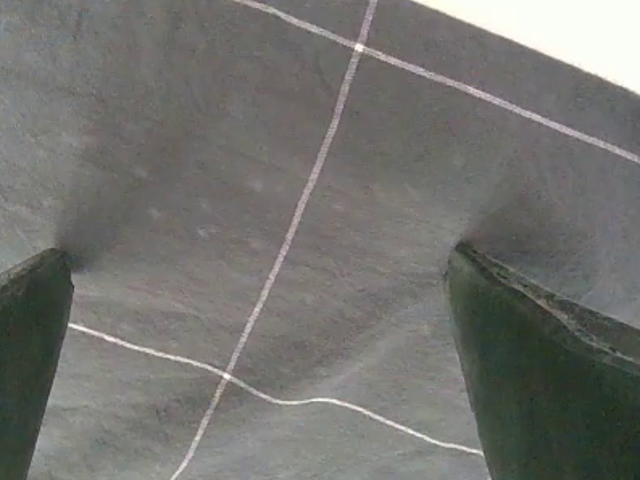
the surface at (x=581, y=189) z-depth: 15 cm
depth reading for the surface at (x=310, y=264): 16 cm
farther target (the surface at (x=479, y=157), the surface at (x=23, y=321)): the surface at (x=479, y=157)
the surface at (x=150, y=343) depth (from camera): 17 cm
the surface at (x=153, y=409) observed depth: 18 cm
